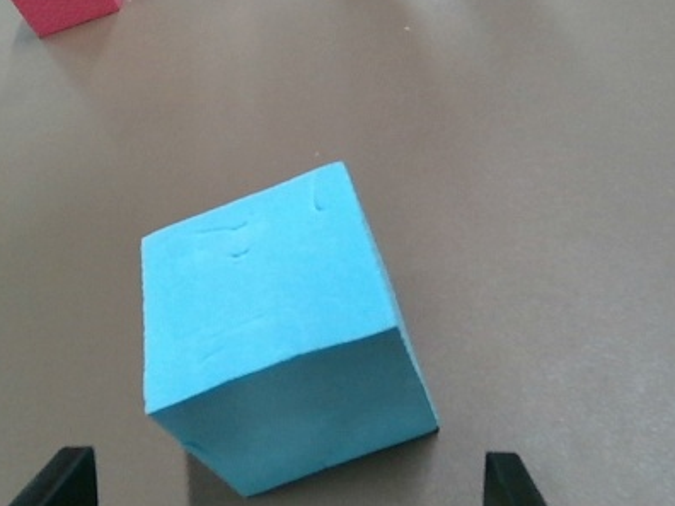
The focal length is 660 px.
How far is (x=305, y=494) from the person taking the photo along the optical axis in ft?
0.642

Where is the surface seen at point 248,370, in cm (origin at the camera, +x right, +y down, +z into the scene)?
(-2.1, 2.7, 15.5)

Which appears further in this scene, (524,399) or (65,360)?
(65,360)

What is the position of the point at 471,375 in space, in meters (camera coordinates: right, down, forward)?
(0.041, 0.037, 0.203)

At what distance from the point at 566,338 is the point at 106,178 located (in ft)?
0.727

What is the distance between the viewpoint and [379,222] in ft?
0.818

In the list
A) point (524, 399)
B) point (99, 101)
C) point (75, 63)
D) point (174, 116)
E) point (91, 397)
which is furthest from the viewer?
point (75, 63)

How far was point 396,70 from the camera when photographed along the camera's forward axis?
0.301m

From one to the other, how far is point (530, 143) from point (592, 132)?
0.023 m

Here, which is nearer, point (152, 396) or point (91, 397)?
point (152, 396)

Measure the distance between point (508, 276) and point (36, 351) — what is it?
182 mm

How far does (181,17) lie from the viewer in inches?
15.26

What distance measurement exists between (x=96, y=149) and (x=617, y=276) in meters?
0.251

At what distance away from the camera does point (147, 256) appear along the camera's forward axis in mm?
188

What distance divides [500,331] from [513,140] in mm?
84

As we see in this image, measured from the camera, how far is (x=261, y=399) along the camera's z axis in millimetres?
163

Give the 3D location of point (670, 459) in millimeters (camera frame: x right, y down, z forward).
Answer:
(87, 54, 173)

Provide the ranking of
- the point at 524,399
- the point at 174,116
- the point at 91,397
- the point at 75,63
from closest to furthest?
1. the point at 524,399
2. the point at 91,397
3. the point at 174,116
4. the point at 75,63

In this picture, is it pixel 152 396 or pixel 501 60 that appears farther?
pixel 501 60

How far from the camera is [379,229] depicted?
0.813 ft

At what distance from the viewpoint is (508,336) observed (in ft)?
0.679

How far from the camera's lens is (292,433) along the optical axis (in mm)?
178

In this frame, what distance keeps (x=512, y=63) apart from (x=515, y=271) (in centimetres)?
10.9
